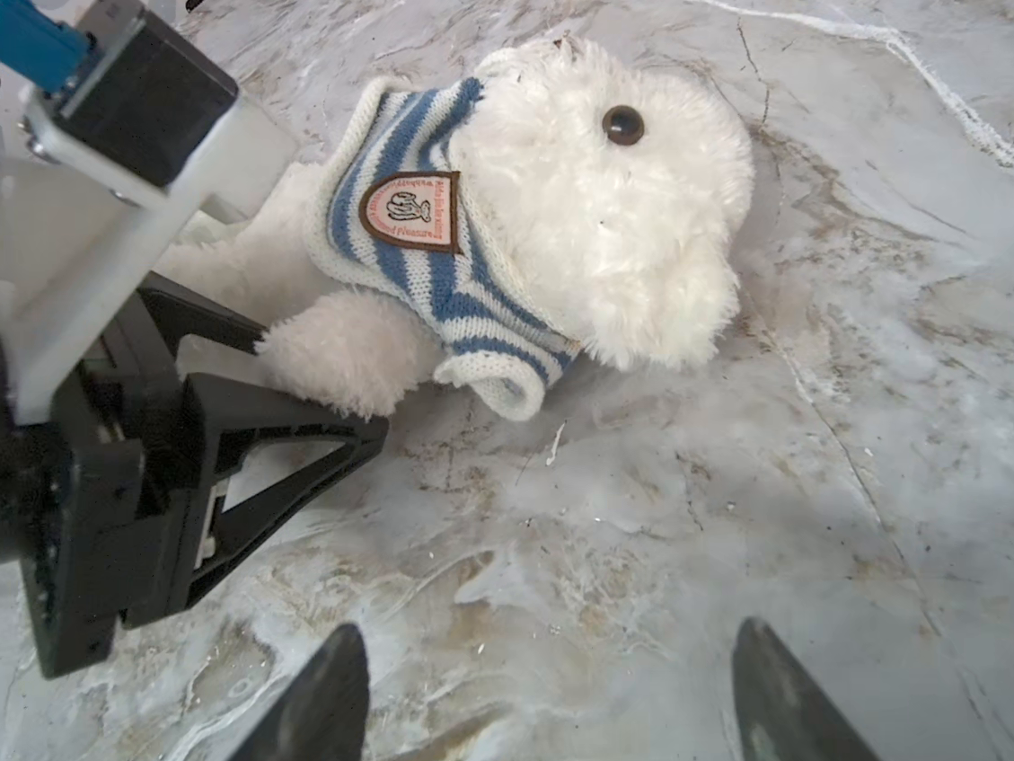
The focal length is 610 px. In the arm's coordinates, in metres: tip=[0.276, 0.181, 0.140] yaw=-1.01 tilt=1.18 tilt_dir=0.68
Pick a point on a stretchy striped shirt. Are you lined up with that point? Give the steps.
Stretchy striped shirt: at (507, 357)
Where the gripper would land if lowered vertically: (655, 748)
Error right in the picture ≈ -0.033 m
Error up in the picture ≈ 0.105 m
Picture right, in the arm's axes = (cos(yaw), sin(yaw)) = (cos(-1.01), sin(-1.01)) = (0.532, -0.847)
Picture up, in the arm's axes = (-sin(yaw), cos(yaw)) = (0.847, 0.532)
Move = error right · picture right + error up · picture up = -0.033 · (0.532, -0.847) + 0.105 · (0.847, 0.532) = (0.071, 0.084) m
Target = tip + move = (0.276, 0.181) + (0.071, 0.084) = (0.347, 0.265) m
Length of the move = √(0.071² + 0.084²) = 0.110 m
Lined up (within 0.02 m)? 0.110 ≥ 0.02, so no
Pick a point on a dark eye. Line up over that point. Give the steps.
Dark eye: at (621, 121)
Where the gripper would land if lowered vertically: (655, 748)
Error right in the picture ≈ 0.020 m (as if seen from straight overhead; perspective puts the point's pixel left of the landing spot)
Error up in the picture ≈ 0.175 m
Picture right, in the arm's axes = (cos(yaw), sin(yaw)) = (cos(-1.01), sin(-1.01)) = (0.532, -0.847)
Picture up, in the arm's axes = (-sin(yaw), cos(yaw)) = (0.847, 0.532)
Move = error right · picture right + error up · picture up = 0.020 · (0.532, -0.847) + 0.175 · (0.847, 0.532) = (0.159, 0.076) m
Target = tip + move = (0.276, 0.181) + (0.159, 0.076) = (0.435, 0.257) m
Length of the move = √(0.159² + 0.076²) = 0.176 m
Already lined up (within 0.02 m)? 0.176 ≥ 0.02, so no
